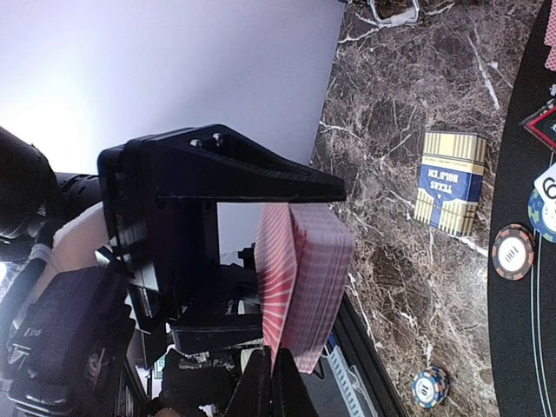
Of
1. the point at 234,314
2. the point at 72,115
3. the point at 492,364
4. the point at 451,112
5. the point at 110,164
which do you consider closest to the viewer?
the point at 110,164

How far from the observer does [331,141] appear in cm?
51.0

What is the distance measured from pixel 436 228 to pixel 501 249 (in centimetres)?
8.7

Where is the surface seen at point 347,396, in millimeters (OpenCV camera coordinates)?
(121, 291, 388)

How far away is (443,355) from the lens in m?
0.237

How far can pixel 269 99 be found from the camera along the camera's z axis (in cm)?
56.3

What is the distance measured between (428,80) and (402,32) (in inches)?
3.48

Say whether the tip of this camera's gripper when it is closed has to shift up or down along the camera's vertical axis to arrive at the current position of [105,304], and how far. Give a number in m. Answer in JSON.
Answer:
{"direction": "up", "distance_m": 0.022}

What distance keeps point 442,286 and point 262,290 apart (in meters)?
0.211

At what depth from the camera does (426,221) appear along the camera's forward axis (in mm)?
261

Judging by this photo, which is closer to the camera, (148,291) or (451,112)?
(148,291)

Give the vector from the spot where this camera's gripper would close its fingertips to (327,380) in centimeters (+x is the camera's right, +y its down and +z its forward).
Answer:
(10.0, 24.5, 36.0)

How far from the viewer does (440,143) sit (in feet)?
0.797

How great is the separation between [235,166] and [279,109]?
506 mm

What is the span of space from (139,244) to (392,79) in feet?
1.171

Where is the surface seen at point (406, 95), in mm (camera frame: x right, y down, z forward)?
(163, -136, 313)

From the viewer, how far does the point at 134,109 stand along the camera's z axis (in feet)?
1.709

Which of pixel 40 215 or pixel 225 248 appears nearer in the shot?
pixel 40 215

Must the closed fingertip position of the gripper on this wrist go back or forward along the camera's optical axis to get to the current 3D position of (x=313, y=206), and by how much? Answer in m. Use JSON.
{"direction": "forward", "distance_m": 0.017}

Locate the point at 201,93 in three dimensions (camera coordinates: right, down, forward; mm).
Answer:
(-133, -222, 533)

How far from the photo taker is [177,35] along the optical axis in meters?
0.463

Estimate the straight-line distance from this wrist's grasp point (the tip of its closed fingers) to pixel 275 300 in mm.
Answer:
25

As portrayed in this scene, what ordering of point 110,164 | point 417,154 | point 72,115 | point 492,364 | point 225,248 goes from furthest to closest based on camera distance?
point 225,248 → point 72,115 → point 417,154 → point 492,364 → point 110,164

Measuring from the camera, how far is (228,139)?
143 millimetres

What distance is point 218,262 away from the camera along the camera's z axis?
19.0 cm

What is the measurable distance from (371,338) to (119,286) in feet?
1.185

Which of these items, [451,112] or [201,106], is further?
[201,106]
